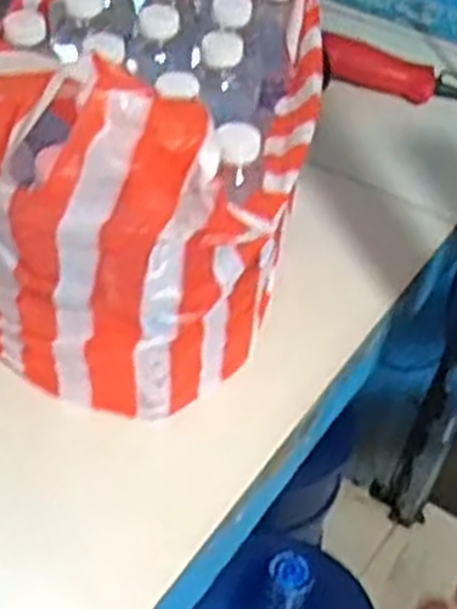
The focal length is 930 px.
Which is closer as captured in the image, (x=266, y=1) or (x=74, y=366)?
(x=74, y=366)

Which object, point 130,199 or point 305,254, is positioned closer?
point 130,199

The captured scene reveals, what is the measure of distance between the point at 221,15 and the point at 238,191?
207 millimetres

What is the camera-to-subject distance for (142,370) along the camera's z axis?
0.658m

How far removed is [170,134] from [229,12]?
0.268m

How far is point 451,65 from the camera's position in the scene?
1130 millimetres

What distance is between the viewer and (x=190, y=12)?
79.8 centimetres

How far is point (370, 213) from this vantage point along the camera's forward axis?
35.26 inches

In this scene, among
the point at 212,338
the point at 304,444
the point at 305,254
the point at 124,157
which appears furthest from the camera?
the point at 305,254

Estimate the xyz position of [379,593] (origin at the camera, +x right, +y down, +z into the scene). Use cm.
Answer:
(27.0, 51.8, 165.1)

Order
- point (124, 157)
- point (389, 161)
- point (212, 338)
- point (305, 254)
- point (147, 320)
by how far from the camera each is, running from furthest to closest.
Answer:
point (389, 161)
point (305, 254)
point (212, 338)
point (147, 320)
point (124, 157)

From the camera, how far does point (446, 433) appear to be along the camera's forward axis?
1488mm

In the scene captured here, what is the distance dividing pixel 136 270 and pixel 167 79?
6.16 inches

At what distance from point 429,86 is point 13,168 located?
58.9 cm

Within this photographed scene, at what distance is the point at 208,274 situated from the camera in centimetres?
61.8

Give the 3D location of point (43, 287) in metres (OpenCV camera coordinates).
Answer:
(-0.127, -0.012, 0.632)

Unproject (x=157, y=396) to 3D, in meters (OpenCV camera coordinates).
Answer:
(-0.053, 0.068, 0.681)

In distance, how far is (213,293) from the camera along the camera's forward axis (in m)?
0.631

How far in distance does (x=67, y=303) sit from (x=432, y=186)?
46.1 centimetres

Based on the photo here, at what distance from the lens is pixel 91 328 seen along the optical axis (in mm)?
643

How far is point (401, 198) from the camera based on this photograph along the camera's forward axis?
91.7cm

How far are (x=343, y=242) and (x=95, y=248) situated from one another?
33.0cm
